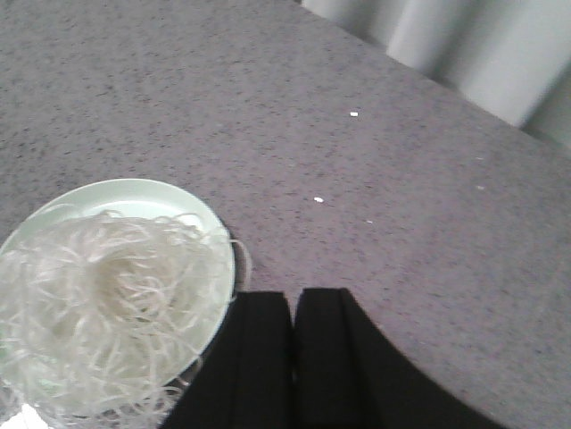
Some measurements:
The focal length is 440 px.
**Is the spot at pixel <516, 21> at a shallower depth than the spot at pixel <250, 80>? Write 1 for yes and 0 for no.**
1

**Are the camera and the spot at pixel <235, 332> separated by more than 1.6 inches? Write 1 for yes and 0 for no.**
1

**Quick check: how far is the spot at pixel <235, 332> from the spot at pixel <490, 187>, in inches? No need to be exact. Digits only.**
16

